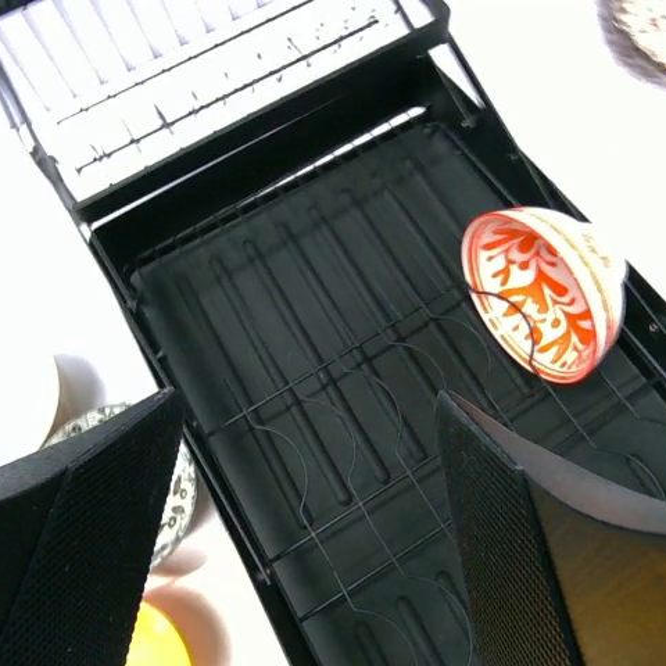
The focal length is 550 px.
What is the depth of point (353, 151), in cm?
44.7
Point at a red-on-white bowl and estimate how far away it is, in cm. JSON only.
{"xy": [554, 276], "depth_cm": 35.8}
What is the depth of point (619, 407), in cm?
36.8
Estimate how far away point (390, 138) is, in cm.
45.3
